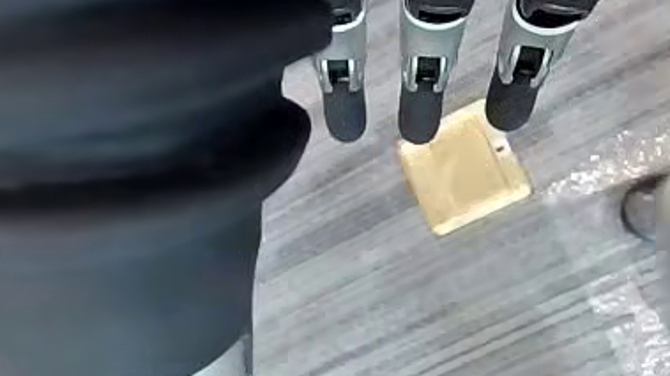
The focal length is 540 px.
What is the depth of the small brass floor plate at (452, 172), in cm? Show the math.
Real span ~ 11.2 cm
Endpoints: (415, 192), (508, 145)
Span in pixels = sqrt((508 - 415)**2 + (192 - 145)**2) = 104 px
Distance from the camera = focal length * real span / span in pixels = 540 * 11.2 / 104 = 58.2 cm
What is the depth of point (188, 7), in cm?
4.2
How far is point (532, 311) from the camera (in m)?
0.559
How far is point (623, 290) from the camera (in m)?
0.542
